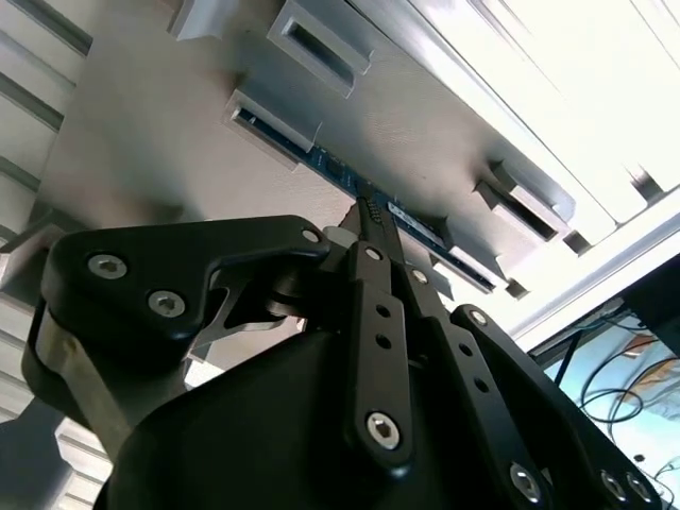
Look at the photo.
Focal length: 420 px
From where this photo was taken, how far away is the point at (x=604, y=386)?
125.3 cm.
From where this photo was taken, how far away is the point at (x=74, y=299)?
7.2 cm.
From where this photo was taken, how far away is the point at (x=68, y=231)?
20.9 cm.
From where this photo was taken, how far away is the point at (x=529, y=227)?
17.7 cm.
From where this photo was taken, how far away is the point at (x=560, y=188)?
19.4 cm.
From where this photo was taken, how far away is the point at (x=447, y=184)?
19.5 cm.
